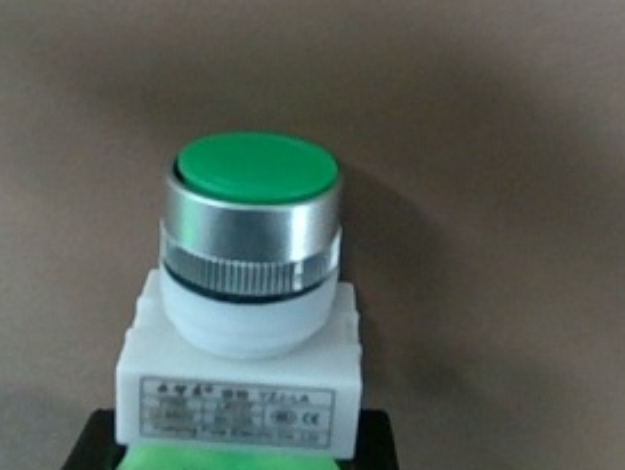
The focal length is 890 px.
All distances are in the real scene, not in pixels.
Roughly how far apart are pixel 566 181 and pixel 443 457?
6.2cm

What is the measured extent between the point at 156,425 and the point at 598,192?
8.4 cm

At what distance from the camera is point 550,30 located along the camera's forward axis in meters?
0.141

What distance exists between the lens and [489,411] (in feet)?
0.577

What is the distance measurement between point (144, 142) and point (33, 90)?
2.0 centimetres

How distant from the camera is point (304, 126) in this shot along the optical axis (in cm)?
14.8

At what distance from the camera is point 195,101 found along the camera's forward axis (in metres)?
0.146

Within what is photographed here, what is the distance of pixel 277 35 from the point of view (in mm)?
141

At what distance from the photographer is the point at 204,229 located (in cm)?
12.2

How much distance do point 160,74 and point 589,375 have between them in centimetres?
9.8

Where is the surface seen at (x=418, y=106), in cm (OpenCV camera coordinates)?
(1.8, -2.2, 14.7)

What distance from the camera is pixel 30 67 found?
5.62 inches

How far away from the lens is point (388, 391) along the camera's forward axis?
173 millimetres

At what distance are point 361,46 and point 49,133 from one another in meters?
0.055

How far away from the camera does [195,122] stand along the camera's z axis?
0.148 meters

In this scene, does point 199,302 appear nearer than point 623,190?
Yes

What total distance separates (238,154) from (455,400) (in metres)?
0.072

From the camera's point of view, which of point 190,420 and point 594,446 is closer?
point 190,420

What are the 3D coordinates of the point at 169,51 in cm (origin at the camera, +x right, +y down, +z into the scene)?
(-2.3, -3.0, 14.2)

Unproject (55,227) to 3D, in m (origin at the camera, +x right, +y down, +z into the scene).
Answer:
(-0.045, -0.002, 0.156)

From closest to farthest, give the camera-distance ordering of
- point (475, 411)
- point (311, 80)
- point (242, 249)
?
point (242, 249) → point (311, 80) → point (475, 411)

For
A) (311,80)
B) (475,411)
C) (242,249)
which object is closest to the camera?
(242,249)

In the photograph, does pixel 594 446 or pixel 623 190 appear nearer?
pixel 623 190
